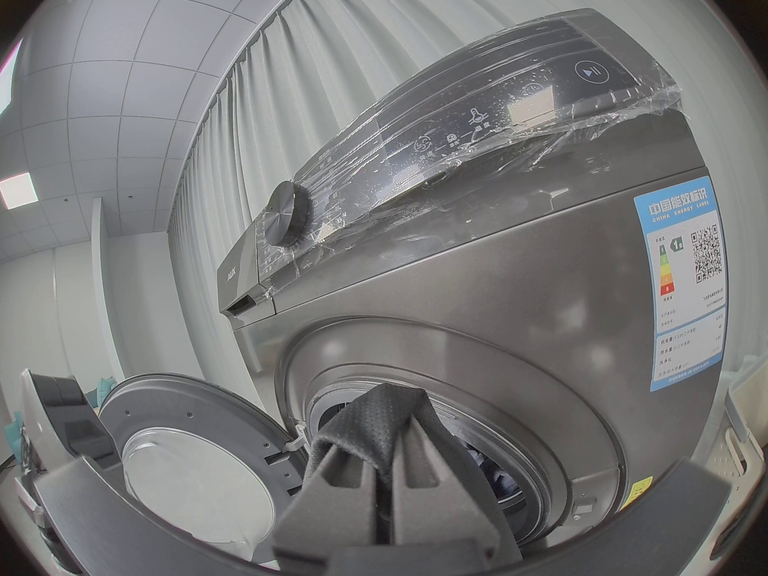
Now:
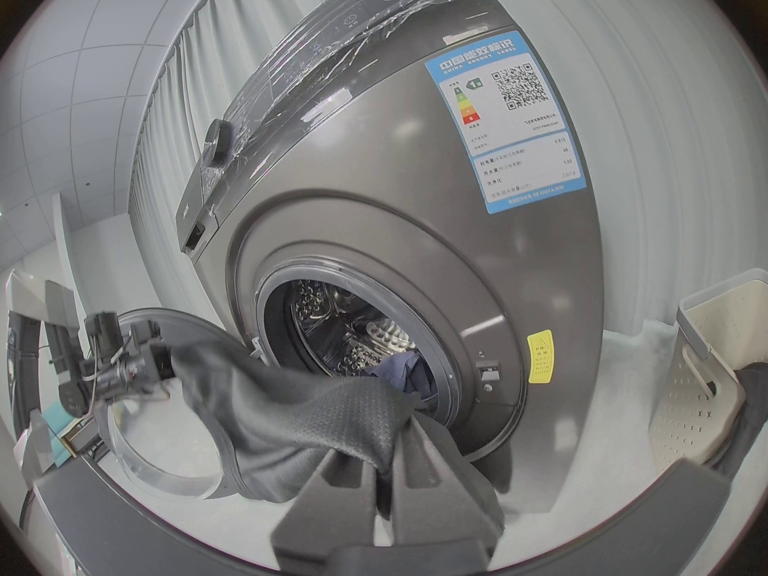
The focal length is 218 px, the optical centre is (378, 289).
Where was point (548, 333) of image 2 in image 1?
[650, 478]
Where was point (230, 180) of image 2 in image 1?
[303, 267]
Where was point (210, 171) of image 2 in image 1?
[273, 247]
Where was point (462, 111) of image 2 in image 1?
[662, 279]
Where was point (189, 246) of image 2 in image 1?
[231, 311]
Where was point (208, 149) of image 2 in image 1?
[274, 220]
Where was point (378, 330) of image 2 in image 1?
hidden
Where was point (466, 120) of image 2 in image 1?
[663, 291]
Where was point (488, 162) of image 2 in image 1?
[668, 341]
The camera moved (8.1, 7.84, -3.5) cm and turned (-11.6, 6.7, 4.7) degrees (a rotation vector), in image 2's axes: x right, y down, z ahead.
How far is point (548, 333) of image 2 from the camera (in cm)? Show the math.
Match in image 1: (650, 478)
Lens distortion: too large to triangulate
Depth ≈ 13.6 cm
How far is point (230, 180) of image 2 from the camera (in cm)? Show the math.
Match in image 1: (303, 267)
Lens distortion: too large to triangulate
Depth ≈ 20.7 cm
